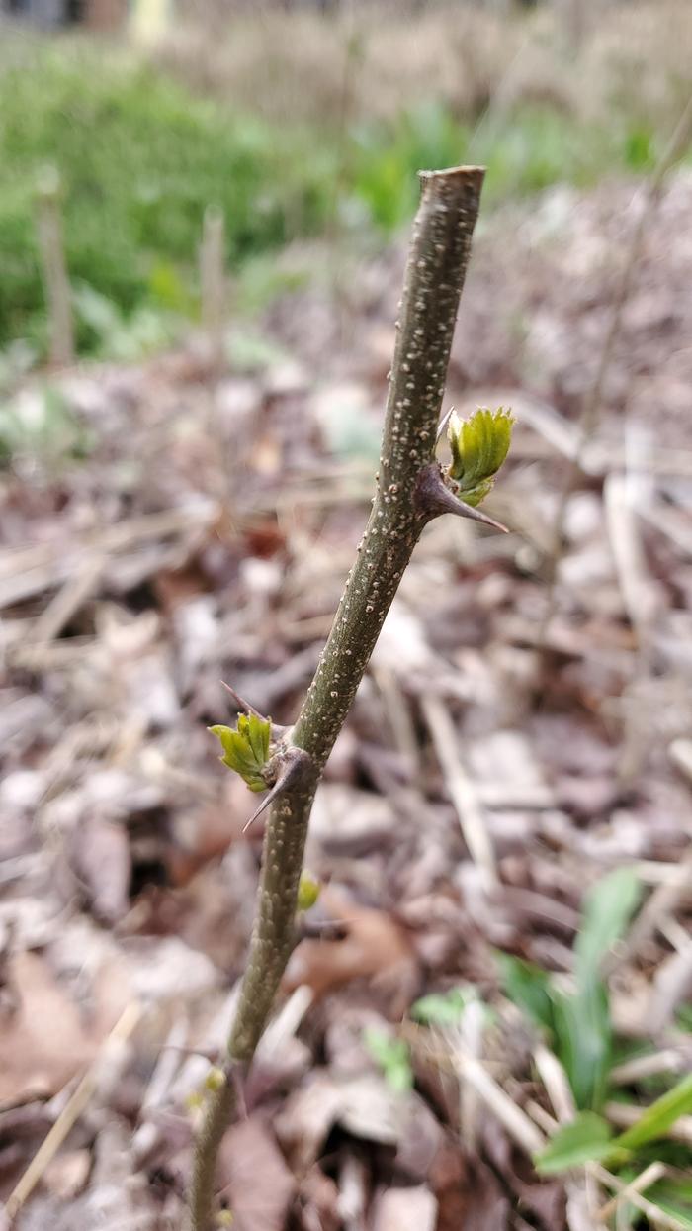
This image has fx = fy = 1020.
What's the spatial distance between the bare twig on ground near <55, 271> and the green plant leaf near <584, 1042>, in m? Round it.

The distance is about 0.64m.

Need depth of the dry brown leaf near <355, 953> from the camera. Use m. Round it.

Estimated at 0.40m.

What distance separates the green plant leaf near <584, 1042> from the camera, in m? Round it.

Close to 0.36m.

The dry brown leaf near <355, 953> is how far from point <473, 1042>, in m? Round it.

Straight line: 0.05m.

Give me the depth of the bare twig on ground near <55, 271>. Use m. Round it.

Depth: 0.76m.

Point <668, 515> is how far from the camera, in m? Round it.

That's 0.61m.

What's the distance to point <46, 660> from the camera position, in m? Round it.

Roughly 0.53m from the viewpoint.

Which sits in front relative to the camera, point <486, 653> or point <473, 1042>?

point <473, 1042>

